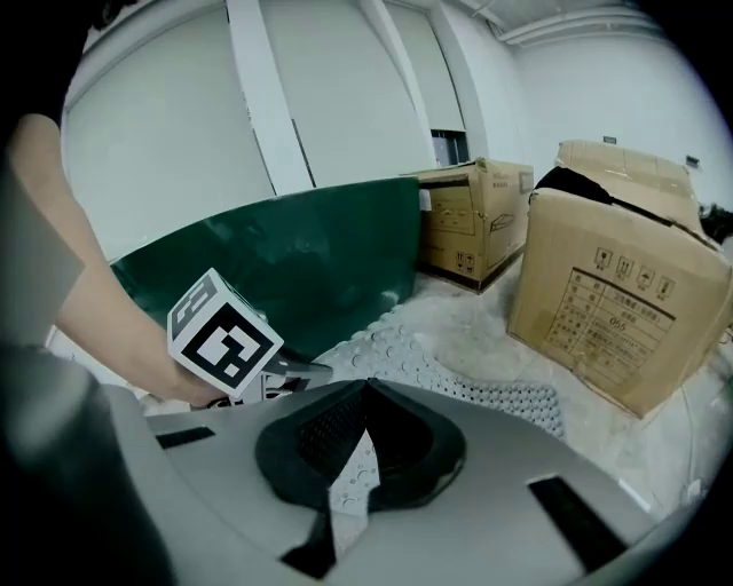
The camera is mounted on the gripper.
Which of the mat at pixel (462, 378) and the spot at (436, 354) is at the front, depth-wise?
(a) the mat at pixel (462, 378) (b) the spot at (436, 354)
(a)
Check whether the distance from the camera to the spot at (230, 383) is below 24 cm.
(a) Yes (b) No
(a)
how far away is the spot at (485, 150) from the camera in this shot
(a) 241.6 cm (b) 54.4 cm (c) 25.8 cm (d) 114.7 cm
(d)
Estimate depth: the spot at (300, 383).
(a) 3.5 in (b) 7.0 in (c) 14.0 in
(b)
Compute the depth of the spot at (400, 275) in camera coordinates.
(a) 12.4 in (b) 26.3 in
(b)
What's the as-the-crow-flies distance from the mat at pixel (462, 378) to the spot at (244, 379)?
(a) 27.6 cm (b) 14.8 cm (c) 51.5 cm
(c)
